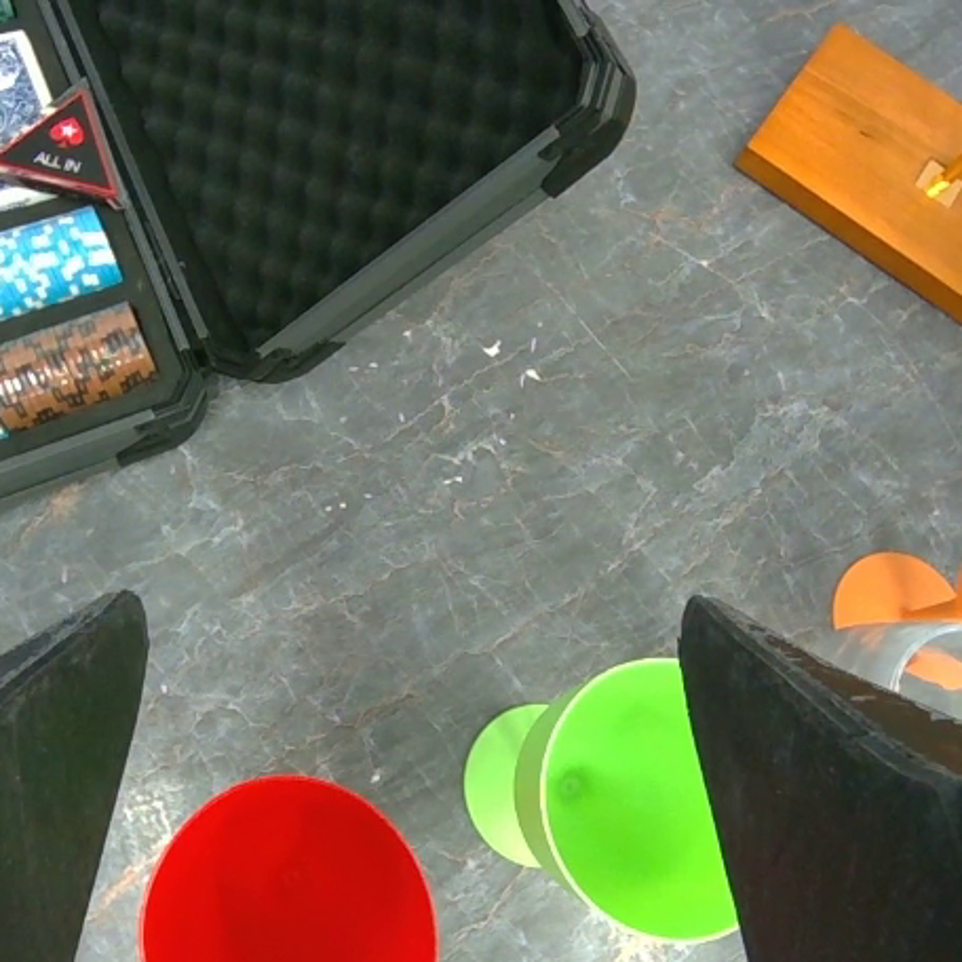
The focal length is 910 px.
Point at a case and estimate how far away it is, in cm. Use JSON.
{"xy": [342, 131], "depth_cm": 39.5}
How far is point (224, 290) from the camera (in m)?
0.425
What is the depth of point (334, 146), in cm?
39.7
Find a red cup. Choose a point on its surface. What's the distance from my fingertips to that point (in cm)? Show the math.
Where the fingertips would meet: pixel (416, 623), depth: about 14.9 cm
Red cup: pixel (285, 912), depth: about 27.4 cm
Forward = object depth - fingertip depth = 27.4 - 14.9 = 12.5 cm
Right of the fingertips: about -4.1 cm
Down from the fingertips: about 10.3 cm
Distance = sqrt(forward^2 + right^2 + down^2) = sqrt(12.5^2 + (-4.1)^2 + 10.3^2) = 16.7 cm
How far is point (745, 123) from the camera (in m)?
0.551
